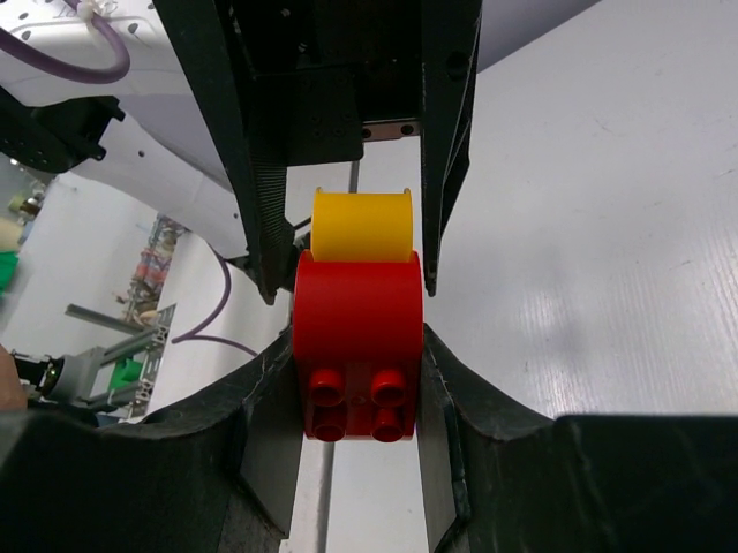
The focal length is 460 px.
How far away does the red brick at [358, 334] sit from the point where this was shot?
Options: 22.8 centimeters | 11.1 centimeters
11.1 centimeters
How far away does the surface at [648, 350] sit from the point where this was shot?
Options: 35.5 centimeters | 16.8 centimeters
35.5 centimeters
How far away does the yellow brick at [362, 225] sit from the point where this was shot?
Options: 6.8 centimeters | 13.2 centimeters
13.2 centimeters
How far away does the surface at [649, 72] sit from the point where this was shot?
Options: 86.2 centimeters | 45.8 centimeters
45.8 centimeters
How far away does the surface at [432, 189] sit from the point where this was shot?
Options: 33.2 centimeters | 16.1 centimeters | 68.5 centimeters | 141.3 centimeters
16.1 centimeters
How far away does the surface at [460, 65] sit from the point where this was shot?
Options: 9.0 centimeters | 14.9 centimeters | 5.5 centimeters
14.9 centimeters
